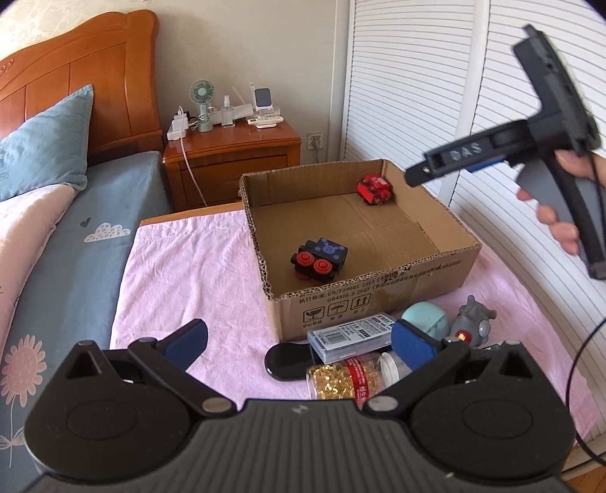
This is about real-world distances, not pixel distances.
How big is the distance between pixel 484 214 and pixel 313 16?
1.108m

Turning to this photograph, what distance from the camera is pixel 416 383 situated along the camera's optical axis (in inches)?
2.58

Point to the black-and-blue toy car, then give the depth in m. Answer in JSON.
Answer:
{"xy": [319, 259], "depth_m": 0.312}

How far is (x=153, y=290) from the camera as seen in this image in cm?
33.3

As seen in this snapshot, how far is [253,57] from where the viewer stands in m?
1.005

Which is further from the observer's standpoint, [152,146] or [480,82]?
[152,146]

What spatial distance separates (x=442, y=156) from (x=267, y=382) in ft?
0.822

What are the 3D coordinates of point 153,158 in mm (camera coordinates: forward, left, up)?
(863, 517, 340)

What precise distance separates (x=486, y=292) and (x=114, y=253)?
0.686 m

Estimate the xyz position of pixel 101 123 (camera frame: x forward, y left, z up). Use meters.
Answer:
(0.802, 0.765, 0.505)

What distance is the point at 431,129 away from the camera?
0.741 metres

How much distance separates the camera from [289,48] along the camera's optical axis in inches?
40.20

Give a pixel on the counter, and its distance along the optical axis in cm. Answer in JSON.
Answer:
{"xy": [189, 273], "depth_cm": 35.7}

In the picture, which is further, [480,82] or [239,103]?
[239,103]

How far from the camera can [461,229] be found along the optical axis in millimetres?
314

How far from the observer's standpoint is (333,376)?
220mm

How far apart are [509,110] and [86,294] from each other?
94.8 cm

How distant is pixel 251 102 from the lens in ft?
3.634
